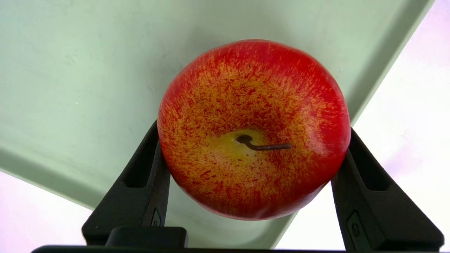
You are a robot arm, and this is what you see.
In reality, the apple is 7cm wide.
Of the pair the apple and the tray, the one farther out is the tray.
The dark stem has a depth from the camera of 8cm.
